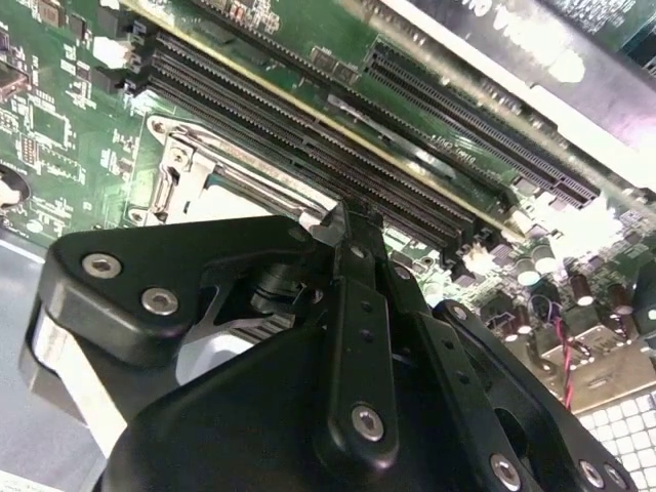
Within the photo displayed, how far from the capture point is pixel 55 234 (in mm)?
221

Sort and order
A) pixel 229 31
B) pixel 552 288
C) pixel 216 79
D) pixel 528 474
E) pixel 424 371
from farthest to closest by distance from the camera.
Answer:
pixel 552 288
pixel 216 79
pixel 229 31
pixel 424 371
pixel 528 474

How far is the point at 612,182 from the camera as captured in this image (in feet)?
0.225

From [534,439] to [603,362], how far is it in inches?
4.48

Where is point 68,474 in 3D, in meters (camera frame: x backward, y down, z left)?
(-0.177, 0.102, 0.114)

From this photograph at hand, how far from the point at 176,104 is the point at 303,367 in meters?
0.117

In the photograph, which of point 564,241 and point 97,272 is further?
point 564,241

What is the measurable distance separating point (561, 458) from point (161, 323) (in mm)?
80

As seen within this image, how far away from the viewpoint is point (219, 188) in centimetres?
16.7

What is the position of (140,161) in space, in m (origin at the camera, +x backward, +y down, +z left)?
(-0.175, -0.036, 0.080)

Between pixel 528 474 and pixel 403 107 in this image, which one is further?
pixel 403 107

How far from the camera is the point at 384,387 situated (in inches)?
2.78

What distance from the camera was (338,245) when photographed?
0.392 ft

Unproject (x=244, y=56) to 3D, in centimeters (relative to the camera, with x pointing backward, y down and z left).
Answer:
(-11.3, -5.3, 2.3)

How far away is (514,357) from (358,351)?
54 millimetres

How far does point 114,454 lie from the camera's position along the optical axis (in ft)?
0.169

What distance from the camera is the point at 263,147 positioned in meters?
0.155

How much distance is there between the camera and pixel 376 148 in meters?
0.140

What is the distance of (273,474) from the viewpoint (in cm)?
5.6

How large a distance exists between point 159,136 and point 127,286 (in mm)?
111

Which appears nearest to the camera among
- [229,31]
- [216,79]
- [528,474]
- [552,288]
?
[528,474]

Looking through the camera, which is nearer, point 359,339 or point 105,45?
point 359,339
